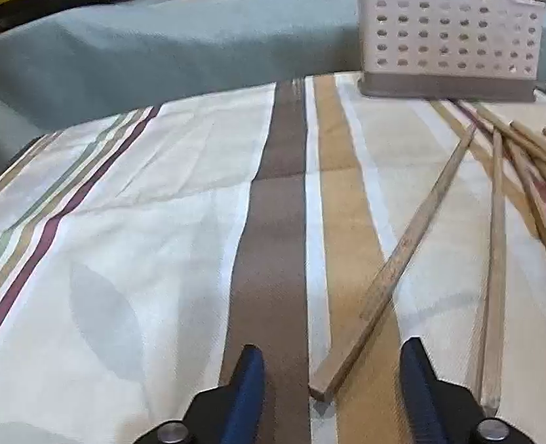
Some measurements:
Out of the spot at pixel [68, 115] and the spot at pixel [271, 313], which is closer in?
the spot at pixel [271, 313]
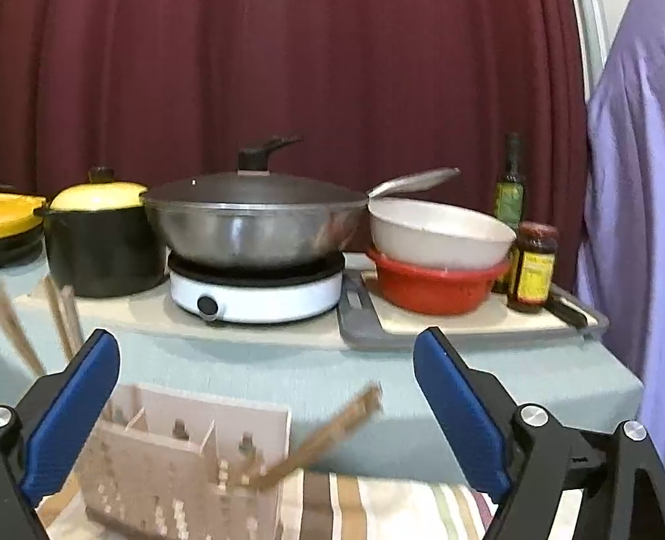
Out of the spot at pixel [473, 250] and the spot at pixel [38, 13], which is closer in?
the spot at pixel [473, 250]
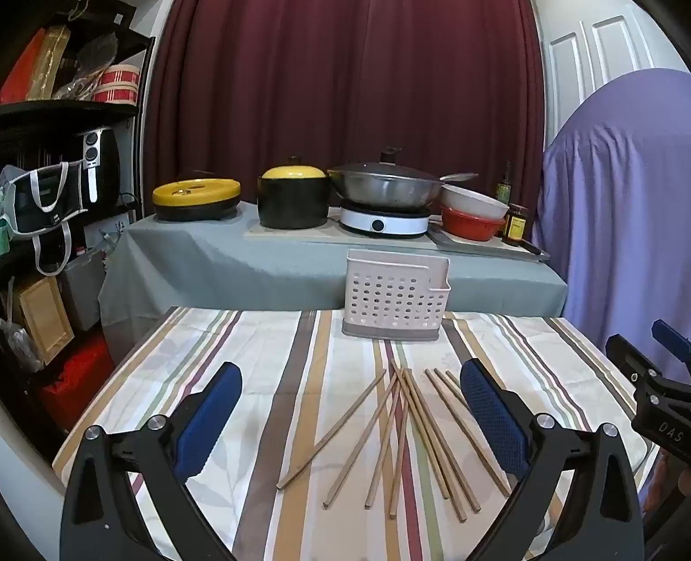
Out of the spot at pixel [530, 119] and the spot at pixel [260, 329], which is closer in?
the spot at pixel [260, 329]
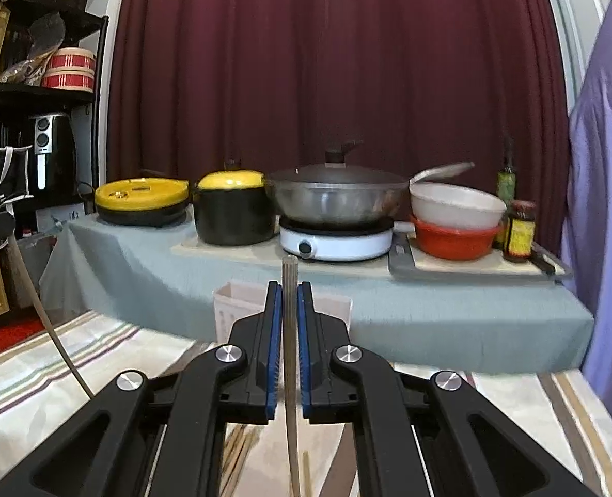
Out of the spot at pixel [294, 239] and the spot at pixel [264, 32], which is closer in?
the spot at pixel [294, 239]
